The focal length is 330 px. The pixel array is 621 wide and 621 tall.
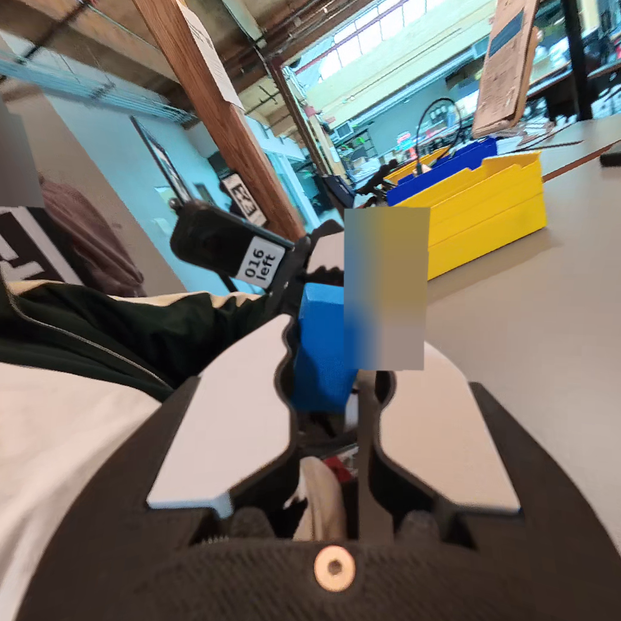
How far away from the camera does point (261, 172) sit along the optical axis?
1.868 metres

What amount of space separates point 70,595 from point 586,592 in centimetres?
7.9

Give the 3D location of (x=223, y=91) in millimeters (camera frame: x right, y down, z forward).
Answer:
(-408, -1046, 1774)

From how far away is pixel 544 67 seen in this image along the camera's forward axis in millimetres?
4403

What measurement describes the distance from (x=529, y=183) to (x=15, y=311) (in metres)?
0.609

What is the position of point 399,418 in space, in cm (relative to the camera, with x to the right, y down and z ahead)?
(2.2, 2.7, 7.8)

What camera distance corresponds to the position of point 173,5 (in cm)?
165.8

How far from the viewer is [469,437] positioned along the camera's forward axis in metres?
0.072

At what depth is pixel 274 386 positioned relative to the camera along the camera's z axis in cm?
9.1

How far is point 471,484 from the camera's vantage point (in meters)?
0.062

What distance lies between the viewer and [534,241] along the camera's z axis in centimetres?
45.1

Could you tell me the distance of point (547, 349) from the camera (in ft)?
0.855

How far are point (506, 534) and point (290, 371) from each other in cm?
6.7

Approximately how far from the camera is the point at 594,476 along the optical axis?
0.526 ft

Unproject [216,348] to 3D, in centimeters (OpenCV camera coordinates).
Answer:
(-13.0, 5.9, 48.1)
